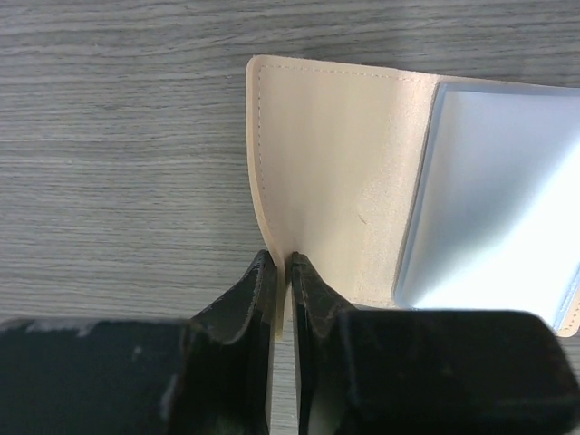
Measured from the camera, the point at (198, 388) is 1.6 in away.
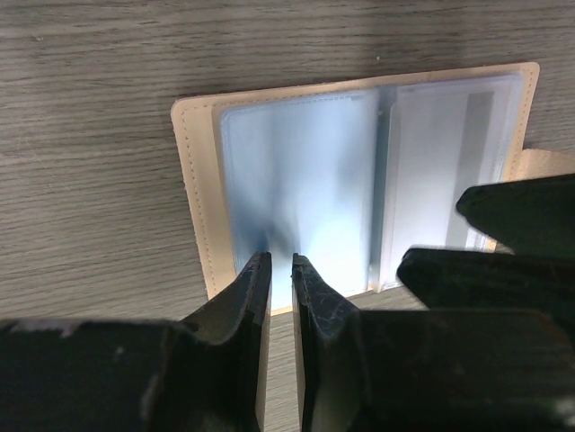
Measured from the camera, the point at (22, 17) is 3.9 in away.
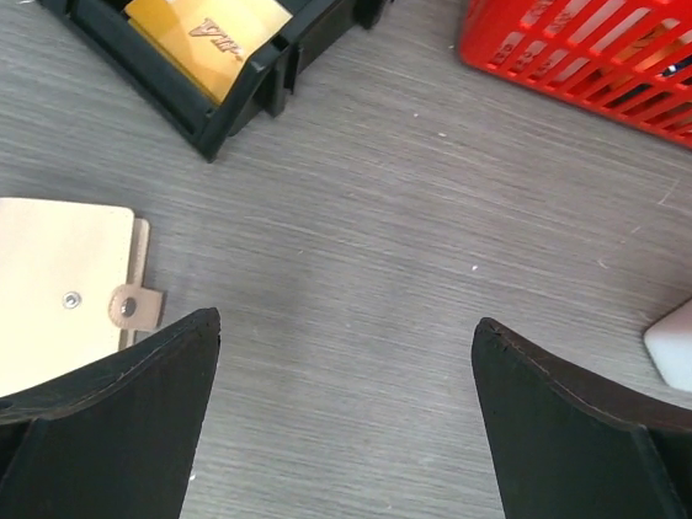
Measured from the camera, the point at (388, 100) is 12.5 in away.
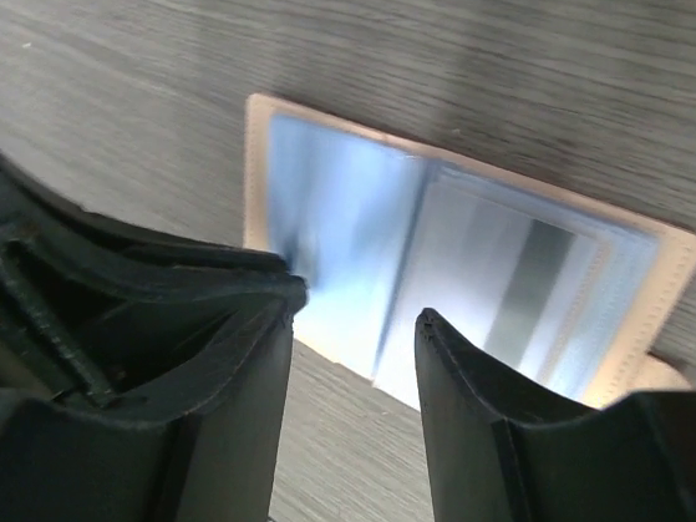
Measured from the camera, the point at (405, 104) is 6.4 in away.
